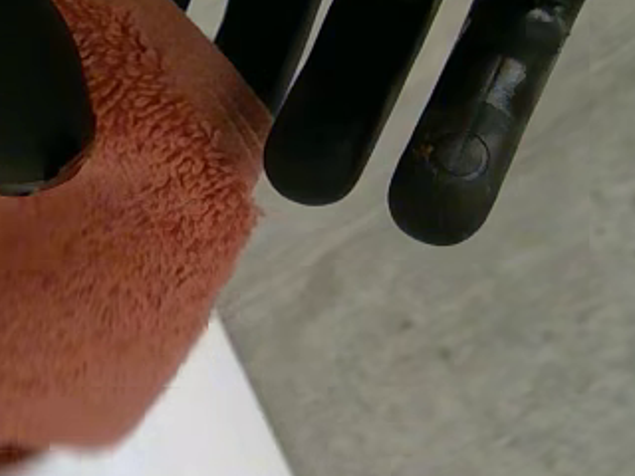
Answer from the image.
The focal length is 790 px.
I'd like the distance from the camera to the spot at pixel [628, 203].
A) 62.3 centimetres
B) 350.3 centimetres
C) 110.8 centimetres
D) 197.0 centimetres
A)
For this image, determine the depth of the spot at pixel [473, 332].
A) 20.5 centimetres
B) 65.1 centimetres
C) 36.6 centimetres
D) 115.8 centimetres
B)
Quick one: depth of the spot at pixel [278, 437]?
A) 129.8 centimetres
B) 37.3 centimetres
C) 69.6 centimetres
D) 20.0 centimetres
C)
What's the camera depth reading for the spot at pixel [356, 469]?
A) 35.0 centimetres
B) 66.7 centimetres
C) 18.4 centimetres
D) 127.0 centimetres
B)
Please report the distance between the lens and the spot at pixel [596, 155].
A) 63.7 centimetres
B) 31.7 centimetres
A)
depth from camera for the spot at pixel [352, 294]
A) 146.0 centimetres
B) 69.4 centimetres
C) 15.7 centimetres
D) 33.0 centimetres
B)
